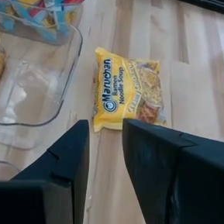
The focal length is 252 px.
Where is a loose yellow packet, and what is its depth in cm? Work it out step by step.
Pixel: (130, 91)
Endpoints: (95, 89), (160, 84)
Apparent size = sqrt((160 - 95)^2 + (89 - 84)^2) = 65 px
Physical size ≈ 11.1 cm
Distance from the camera = focal length * physical size / apparent size = 252 * 11.1 / 65 = 43.0 cm
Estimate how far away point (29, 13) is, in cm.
43.7
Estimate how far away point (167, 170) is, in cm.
6.7
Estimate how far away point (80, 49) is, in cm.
48.2
